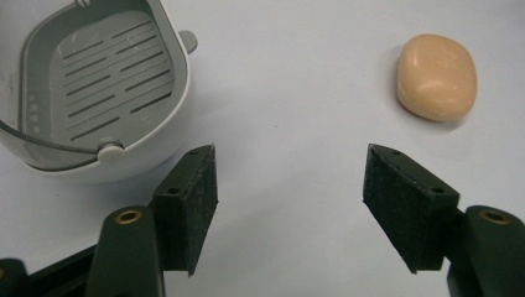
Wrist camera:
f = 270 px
Input: Does the soap fall inside the left half of the frame?
Output: no
Input: Gust hitting the soap on its centre-facing side: would it move left or right in the photo?
Output: right
Input: Suppose a fan blew on the dish at [93, 87] from the side that faces the centre of the picture. Which way would it get pushed, left or right?
Output: left
